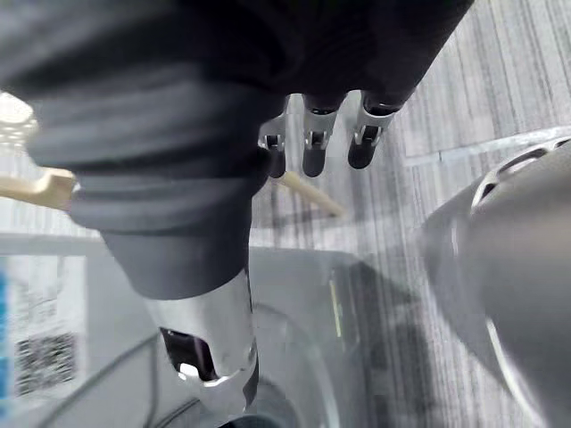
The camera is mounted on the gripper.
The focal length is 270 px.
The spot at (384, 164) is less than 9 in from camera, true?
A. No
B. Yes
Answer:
A.
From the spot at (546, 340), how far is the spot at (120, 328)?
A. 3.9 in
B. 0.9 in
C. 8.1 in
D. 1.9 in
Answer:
C.
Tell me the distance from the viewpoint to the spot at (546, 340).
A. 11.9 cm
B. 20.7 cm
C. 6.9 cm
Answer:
A.
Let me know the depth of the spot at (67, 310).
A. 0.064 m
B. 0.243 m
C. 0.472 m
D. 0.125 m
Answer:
D.
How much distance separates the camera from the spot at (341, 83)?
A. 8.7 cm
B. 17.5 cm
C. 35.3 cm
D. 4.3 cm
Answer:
A.
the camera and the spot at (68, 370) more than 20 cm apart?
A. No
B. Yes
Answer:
A.
